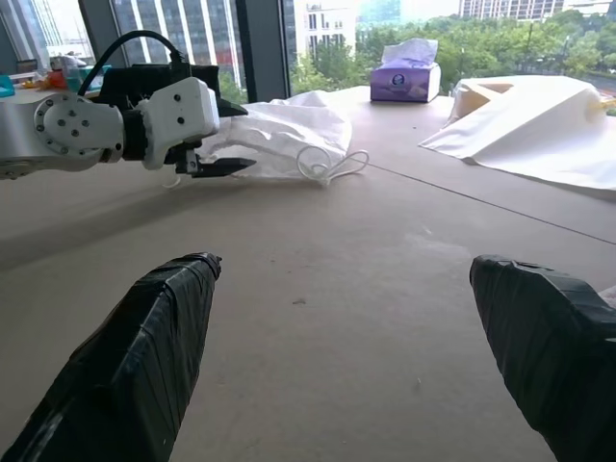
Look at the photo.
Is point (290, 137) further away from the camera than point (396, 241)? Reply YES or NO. YES.
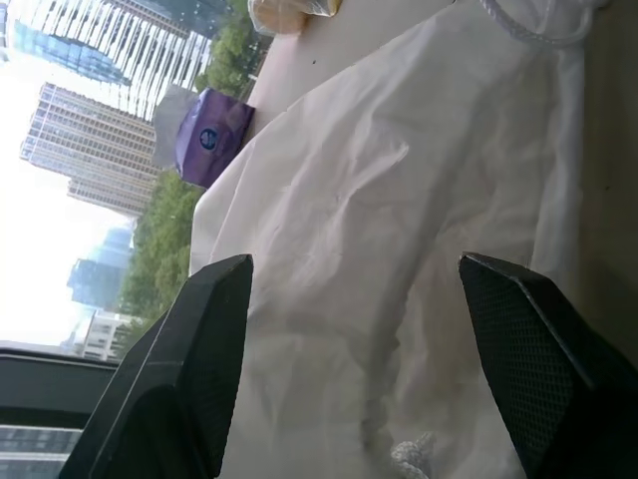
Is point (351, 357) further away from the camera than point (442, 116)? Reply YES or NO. NO.
